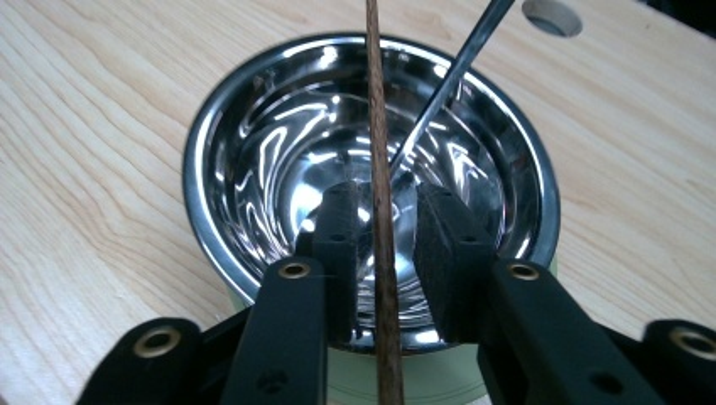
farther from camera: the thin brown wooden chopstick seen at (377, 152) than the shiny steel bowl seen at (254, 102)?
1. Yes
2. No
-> 2.
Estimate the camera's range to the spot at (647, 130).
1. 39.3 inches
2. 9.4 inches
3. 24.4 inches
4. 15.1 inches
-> 2.
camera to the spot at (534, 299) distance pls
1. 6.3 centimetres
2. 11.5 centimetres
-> 1.
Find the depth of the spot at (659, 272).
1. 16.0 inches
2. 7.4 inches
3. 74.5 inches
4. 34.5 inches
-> 2.
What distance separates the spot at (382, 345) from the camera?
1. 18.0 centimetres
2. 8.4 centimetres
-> 2.
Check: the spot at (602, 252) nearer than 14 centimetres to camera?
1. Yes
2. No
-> 2.
